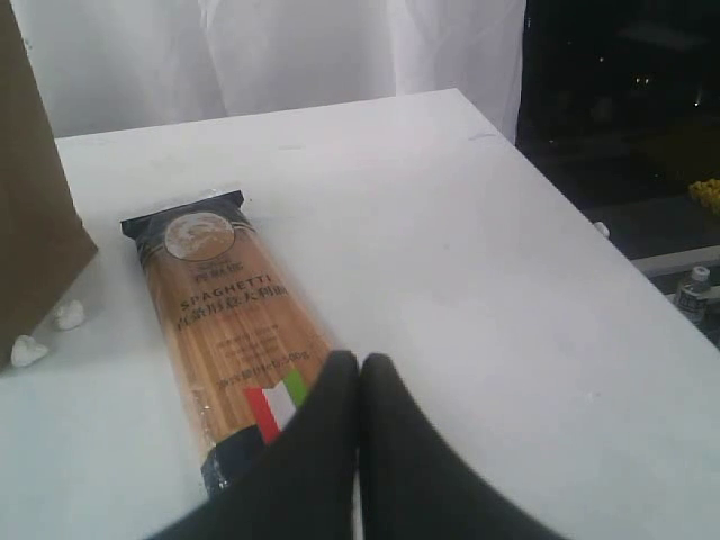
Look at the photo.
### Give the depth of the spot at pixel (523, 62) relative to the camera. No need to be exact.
Around 90 centimeters

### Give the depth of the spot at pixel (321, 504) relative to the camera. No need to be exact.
Around 6 centimeters

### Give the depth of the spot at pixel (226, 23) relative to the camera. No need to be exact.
Around 73 centimeters

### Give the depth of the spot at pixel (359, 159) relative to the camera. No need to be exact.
Around 58 centimeters

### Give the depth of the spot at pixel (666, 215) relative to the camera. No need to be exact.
Around 185 centimeters

